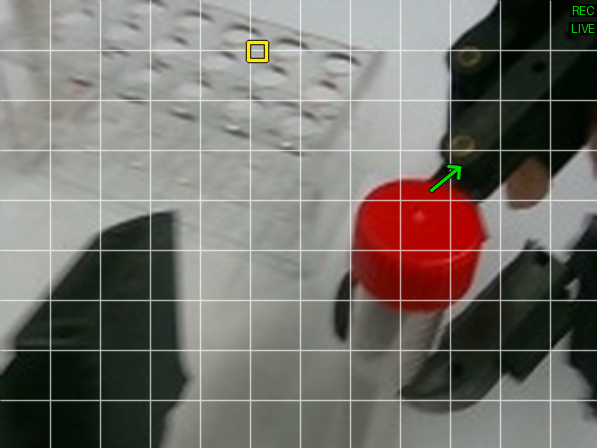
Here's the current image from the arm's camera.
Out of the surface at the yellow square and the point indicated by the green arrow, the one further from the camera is the surface at the yellow square.
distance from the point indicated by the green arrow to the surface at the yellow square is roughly 0.184 m
